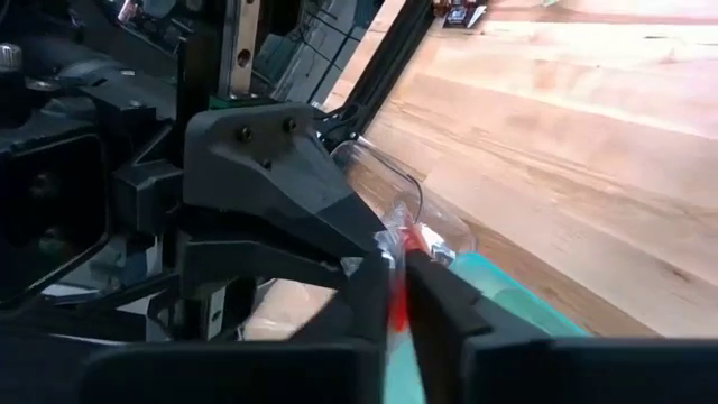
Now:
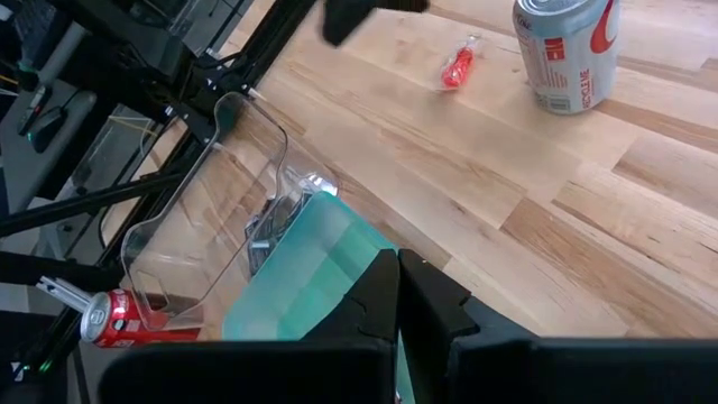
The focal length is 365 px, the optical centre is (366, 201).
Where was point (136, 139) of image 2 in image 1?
hidden
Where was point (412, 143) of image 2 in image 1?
[577, 183]
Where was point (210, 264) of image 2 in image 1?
hidden
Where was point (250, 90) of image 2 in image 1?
[359, 138]
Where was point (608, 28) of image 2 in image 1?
out of view
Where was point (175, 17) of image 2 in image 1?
[278, 82]
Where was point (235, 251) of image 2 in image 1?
hidden
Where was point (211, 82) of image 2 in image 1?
[320, 135]
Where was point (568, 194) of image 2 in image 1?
out of view
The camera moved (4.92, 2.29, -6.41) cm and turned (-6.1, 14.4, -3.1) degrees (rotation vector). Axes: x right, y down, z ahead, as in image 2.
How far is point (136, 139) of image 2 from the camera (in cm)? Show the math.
Match in image 1: hidden, so can't triangulate
Depth by eye ≈ 276.0 cm
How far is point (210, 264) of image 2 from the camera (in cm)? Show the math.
Match in image 1: hidden, so can't triangulate
Depth by eye ≈ 52.1 cm
